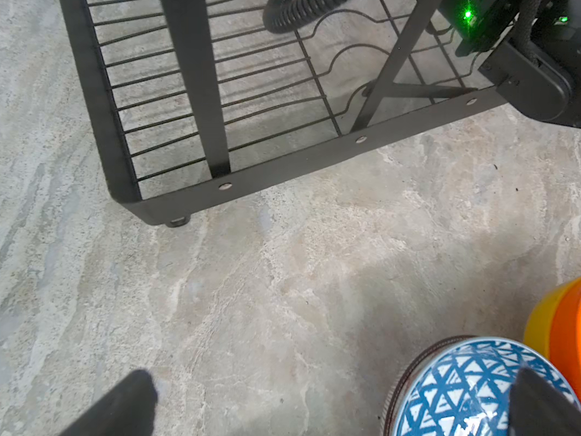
Q: Which sideways direction is away from the yellow bowl seen at (539, 323) for the gripper, left or right?
A: left
Q: If the camera-carrying gripper advances 20 cm, do the fingertips stop short of the point even with the yellow bowl seen at (539, 323)?
A: no
